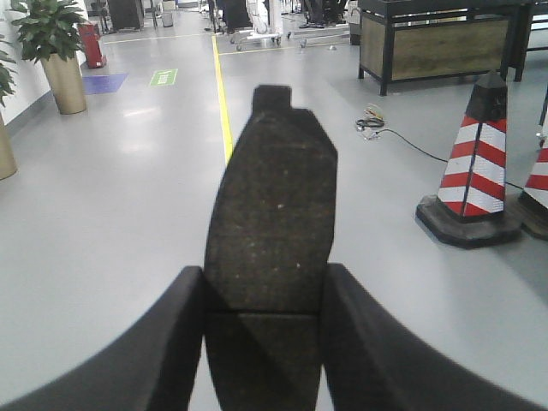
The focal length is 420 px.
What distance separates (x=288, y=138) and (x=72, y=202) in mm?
2418

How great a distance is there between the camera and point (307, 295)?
0.118 meters

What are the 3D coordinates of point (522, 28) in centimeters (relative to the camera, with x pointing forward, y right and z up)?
(347.7, 210.5, 129.9)

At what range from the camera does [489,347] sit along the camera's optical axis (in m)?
1.300

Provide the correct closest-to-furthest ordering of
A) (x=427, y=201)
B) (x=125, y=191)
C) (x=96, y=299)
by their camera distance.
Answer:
(x=96, y=299)
(x=427, y=201)
(x=125, y=191)

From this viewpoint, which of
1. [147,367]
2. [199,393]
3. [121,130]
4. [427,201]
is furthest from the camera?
[121,130]

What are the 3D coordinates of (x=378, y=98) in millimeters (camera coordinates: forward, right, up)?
(3509, 934, 733)

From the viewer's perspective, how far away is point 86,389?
68 millimetres

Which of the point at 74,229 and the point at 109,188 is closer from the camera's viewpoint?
the point at 74,229

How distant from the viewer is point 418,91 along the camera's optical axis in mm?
3609

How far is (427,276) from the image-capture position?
5.238 ft

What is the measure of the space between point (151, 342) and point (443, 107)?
346.9 cm

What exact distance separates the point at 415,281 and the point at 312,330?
1580 mm

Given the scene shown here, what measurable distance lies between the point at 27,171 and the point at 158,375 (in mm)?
3047

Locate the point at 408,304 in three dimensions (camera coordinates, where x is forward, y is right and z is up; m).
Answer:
(1.476, 0.496, -0.407)

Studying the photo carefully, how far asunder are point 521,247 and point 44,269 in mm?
1961

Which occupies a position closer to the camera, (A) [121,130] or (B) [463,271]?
(B) [463,271]

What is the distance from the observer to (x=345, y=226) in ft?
6.271

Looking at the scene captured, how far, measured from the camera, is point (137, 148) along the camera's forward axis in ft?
9.579

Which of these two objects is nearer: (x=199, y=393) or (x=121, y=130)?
(x=199, y=393)

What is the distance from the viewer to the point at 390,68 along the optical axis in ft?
11.429

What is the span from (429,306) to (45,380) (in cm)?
125.5

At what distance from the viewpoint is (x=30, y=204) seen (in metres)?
2.327
